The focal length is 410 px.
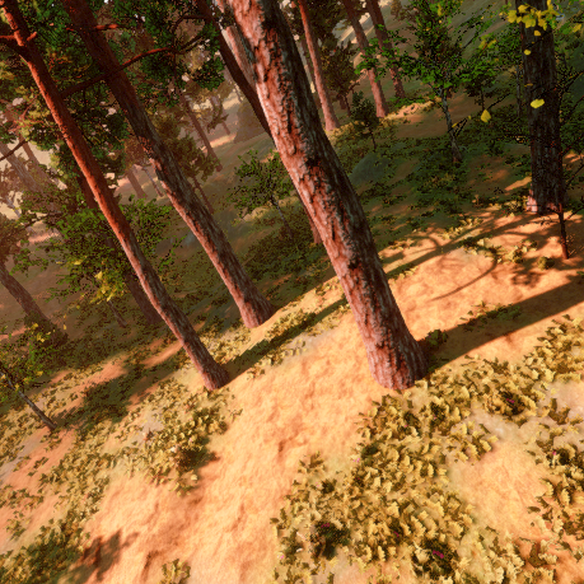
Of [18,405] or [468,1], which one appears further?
[468,1]

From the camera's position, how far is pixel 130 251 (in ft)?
40.7

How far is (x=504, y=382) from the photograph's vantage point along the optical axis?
386 inches

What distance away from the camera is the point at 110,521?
1206 centimetres

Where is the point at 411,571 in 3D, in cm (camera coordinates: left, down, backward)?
(-219, 513, -766)

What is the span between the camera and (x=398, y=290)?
1415 cm

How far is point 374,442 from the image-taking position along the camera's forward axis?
399 inches

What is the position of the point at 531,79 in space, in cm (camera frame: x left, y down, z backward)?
(-755, -673, -1273)

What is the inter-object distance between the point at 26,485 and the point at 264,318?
10.6 meters

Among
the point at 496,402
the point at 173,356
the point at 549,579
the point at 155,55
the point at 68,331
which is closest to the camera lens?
the point at 549,579

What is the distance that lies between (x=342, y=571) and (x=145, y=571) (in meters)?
5.24

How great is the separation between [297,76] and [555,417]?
8.64 meters

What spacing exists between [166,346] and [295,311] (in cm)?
824

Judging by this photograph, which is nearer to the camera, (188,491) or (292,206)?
(188,491)

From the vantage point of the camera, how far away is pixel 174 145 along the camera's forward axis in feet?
105

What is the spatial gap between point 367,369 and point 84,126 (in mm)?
12412

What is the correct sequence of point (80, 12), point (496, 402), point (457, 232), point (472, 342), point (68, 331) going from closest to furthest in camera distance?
point (496, 402) < point (472, 342) < point (80, 12) < point (457, 232) < point (68, 331)

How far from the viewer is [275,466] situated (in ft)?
35.7

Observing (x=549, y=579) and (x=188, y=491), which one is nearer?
(x=549, y=579)

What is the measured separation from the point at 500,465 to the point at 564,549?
172 centimetres

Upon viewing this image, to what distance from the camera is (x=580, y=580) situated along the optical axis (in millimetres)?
6699

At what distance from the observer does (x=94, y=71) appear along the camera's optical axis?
38.8 ft

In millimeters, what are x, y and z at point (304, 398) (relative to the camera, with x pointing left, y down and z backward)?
(-373, 3177, -12263)
